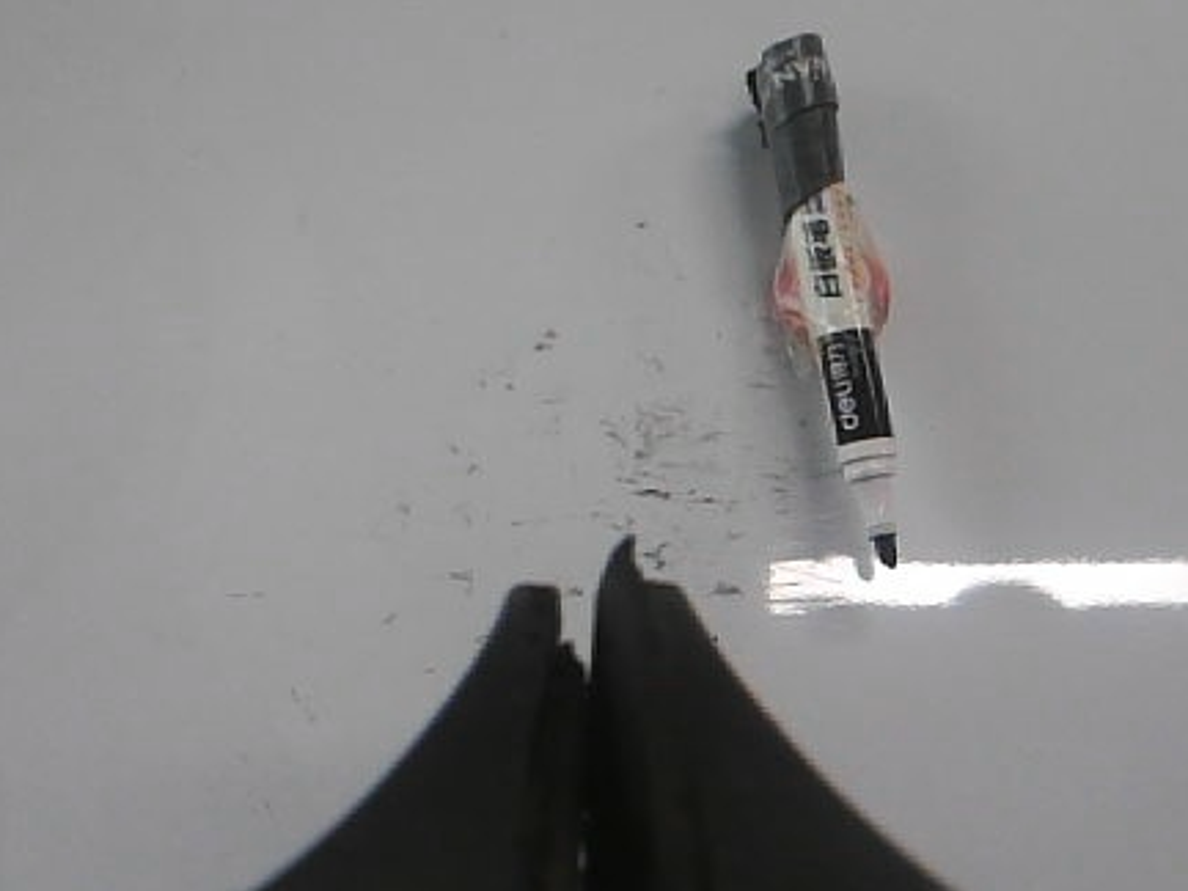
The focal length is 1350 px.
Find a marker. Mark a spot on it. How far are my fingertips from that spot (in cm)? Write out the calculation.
Where the fingertips would meet: at (596, 765), depth ≈ 11.6 cm
Marker: at (834, 290), depth ≈ 33.7 cm
Ahead = object depth − fingertip depth = 33.7 − 11.6 = 22.1 cm
Right of the fingertips ≈ 5.8 cm
Down from the fingertips ≈ -5.5 cm
Straight-line distance = √(ahead² + right² + down²) = √(22.1² + 5.8² + (-5.5)²) = 23.5 cm
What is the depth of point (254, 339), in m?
0.37
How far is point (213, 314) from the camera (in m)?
0.37
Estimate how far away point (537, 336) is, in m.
0.36
